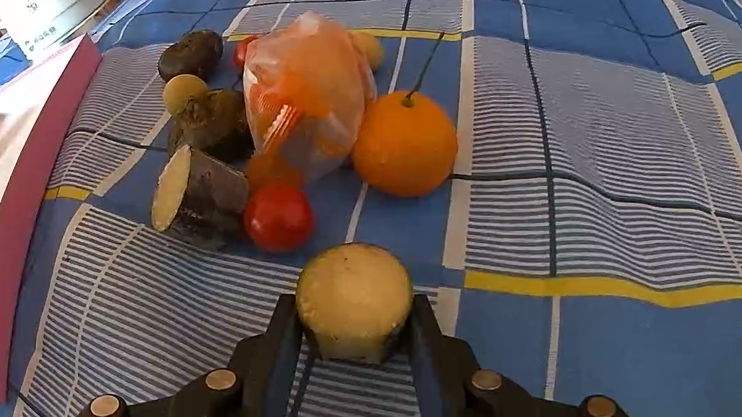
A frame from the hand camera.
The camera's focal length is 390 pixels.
To pick up the red tomato at x=277, y=214, how wide is it across?
Options: 0.007 m | 0.025 m | 0.013 m | 0.004 m
0.025 m
How much jaw opening does the bigger orange at x=404, y=148 require?
Options: 0.018 m | 0.008 m | 0.004 m | 0.037 m
0.037 m
How far from the camera would you say the blue checked cloth is?
Options: 0.128 m | 0.026 m | 0.045 m | 0.075 m
0.128 m
How far is the orange bag from me, looking through this camera?
Options: 0.212 m | 0.129 m | 0.078 m
0.129 m
